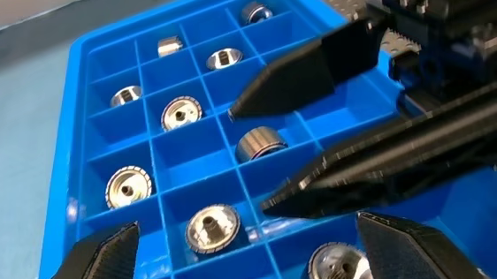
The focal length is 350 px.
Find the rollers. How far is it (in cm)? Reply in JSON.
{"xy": [212, 227], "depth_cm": 20.6}
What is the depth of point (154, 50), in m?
0.355
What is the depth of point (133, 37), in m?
0.347
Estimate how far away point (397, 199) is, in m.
0.103
